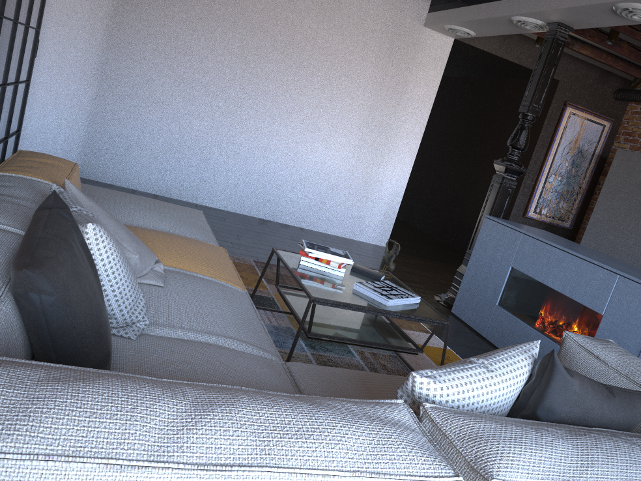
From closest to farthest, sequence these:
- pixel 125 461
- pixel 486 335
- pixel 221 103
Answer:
pixel 125 461, pixel 486 335, pixel 221 103

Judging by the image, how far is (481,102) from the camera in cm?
823

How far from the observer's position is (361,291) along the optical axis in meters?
2.88

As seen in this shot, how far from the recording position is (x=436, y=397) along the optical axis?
1.28 metres

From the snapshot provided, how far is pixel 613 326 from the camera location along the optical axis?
322 cm

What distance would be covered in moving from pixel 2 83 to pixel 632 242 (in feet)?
18.8

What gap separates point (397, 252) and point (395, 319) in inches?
32.8

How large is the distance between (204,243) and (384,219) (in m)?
3.83

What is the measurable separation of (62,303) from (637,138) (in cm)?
735

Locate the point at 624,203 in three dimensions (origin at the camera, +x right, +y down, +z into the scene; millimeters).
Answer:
(3222, -397, 6100)

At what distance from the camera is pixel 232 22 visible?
5548mm

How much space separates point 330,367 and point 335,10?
4.72 metres

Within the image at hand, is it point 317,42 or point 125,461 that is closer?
point 125,461

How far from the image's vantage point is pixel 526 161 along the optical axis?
7.07 meters

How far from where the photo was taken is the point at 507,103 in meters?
7.66

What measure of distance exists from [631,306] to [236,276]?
7.05ft

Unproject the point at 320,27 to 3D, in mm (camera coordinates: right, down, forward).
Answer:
(-3, -2143, 5808)

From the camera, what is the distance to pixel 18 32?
3567mm

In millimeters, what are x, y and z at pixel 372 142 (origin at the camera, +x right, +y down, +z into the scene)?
(567, -1073, 6319)

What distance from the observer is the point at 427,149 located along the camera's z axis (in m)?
9.37

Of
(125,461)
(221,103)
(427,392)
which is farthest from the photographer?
(221,103)

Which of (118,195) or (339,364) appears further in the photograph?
(118,195)
